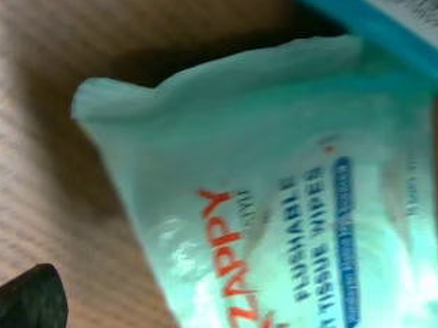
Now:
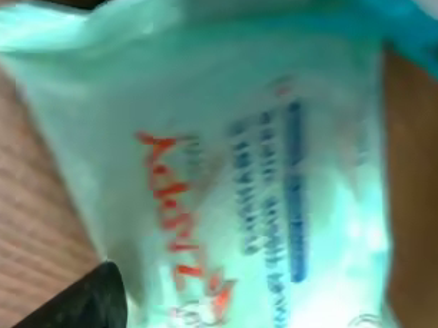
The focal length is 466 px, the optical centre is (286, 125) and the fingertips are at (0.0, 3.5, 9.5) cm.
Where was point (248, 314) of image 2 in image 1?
out of view
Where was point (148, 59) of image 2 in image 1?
[205, 123]
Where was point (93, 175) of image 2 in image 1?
[157, 224]
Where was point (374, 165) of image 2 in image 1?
[426, 215]
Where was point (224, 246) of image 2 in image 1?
[275, 291]
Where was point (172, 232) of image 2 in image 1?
[226, 278]
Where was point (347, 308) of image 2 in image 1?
out of view
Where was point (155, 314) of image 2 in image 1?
out of view
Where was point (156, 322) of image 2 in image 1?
out of view
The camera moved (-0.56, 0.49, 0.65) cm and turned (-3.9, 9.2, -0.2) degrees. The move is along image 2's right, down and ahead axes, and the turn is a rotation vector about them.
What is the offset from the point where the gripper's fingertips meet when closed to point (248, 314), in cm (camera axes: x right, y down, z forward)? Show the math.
Same point in image 1: out of view, so can't triangulate
Depth ≈ 10.6 cm
Right of the camera = (x − centre x) × depth ÷ focal length = (248 − 286) × 10.6 ÷ 466 = -0.9 cm
Down from the camera = (y − centre y) × depth ÷ focal length = (314 − 125) × 10.6 ÷ 466 = 4.3 cm
From the fingertips = (right, down, depth) − fingertips = (-0.9, 4.3, 10.6) − (0.0, 3.5, 9.5) = (-0.9, 0.8, 1.1) cm
Between the fingers? maybe
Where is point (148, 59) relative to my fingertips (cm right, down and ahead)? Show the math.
Same point in image 1: (205, 123)
Lens distortion: small
Corrected for the turn = (205, 123) rotated by (3.9, -9.2, 0.2) degrees = (125, 90)
Disparity in y = 90 − 59 = 31 px
Pixels from centre = 90 − 125 = -35 px
Depth = (focal length × move down − pixels from centre × move ahead) ÷ disparity = (466 × 0.49 − (-35) × 0.65) ÷ 31 = (228.34 − (-22.75)) ÷ 31 = 251.09 ÷ 31 = 8.1 cm
Right of the camera = (x − centre x) × depth ÷ focal length = (148 − 286) × 8.1 ÷ 466 = -2.4 cm
Down from the camera = (y − centre y) × depth ÷ focal length = (59 − 125) × 8.1 ÷ 466 = -1.1 cm
From the fingertips = (right, down, depth) − fingertips = (-2.4, -1.1, 8.1) − (0.0, 3.5, 9.5) = (-2.4, -4.6, -1.4) cm
Between the fingers? no
